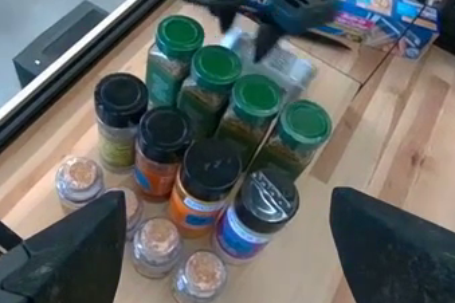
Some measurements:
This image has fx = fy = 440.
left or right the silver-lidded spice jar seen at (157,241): left
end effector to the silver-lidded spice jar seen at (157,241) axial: 19.5 centimeters
